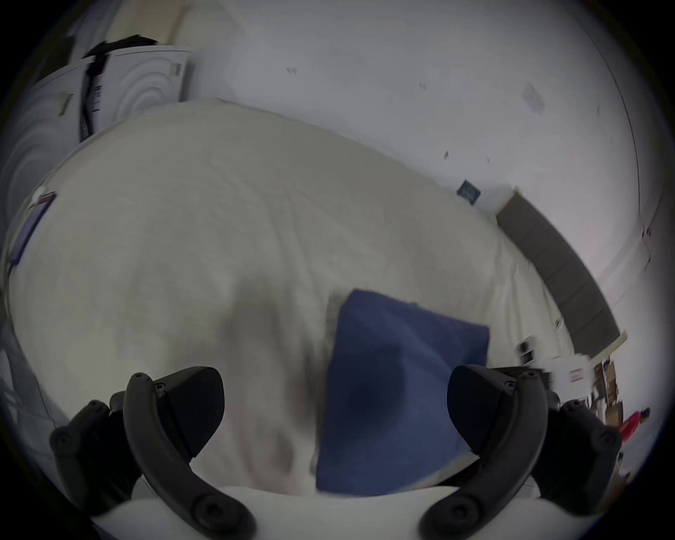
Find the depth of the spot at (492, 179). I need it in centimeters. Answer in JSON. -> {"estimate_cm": 100.8}
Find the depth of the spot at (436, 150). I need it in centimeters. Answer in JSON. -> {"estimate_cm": 94.2}
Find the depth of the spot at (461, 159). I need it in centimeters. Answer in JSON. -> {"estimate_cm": 95.8}
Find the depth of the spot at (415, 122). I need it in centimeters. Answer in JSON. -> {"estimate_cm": 83.4}
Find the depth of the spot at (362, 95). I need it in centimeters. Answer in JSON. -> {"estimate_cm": 75.3}
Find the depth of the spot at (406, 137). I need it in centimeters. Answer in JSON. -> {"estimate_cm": 91.3}
